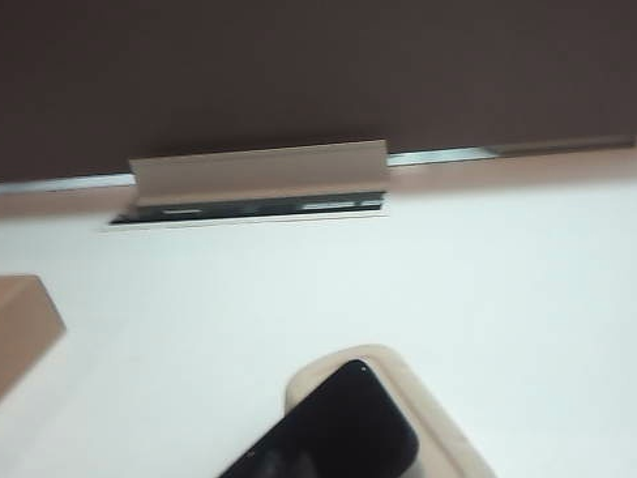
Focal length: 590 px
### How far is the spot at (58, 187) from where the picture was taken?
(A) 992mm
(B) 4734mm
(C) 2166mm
(A)

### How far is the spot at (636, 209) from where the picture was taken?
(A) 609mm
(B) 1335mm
(A)

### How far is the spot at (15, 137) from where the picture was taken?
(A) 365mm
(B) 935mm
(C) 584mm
(B)

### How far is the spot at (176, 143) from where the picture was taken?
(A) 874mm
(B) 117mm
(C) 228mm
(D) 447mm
(A)

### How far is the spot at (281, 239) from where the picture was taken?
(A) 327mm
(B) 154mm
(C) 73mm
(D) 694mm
(D)

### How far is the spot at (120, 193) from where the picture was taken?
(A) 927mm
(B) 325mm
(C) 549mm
(A)

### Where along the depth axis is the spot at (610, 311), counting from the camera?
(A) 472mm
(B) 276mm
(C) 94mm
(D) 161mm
(A)

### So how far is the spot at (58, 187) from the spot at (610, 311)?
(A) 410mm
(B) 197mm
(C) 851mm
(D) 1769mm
(C)

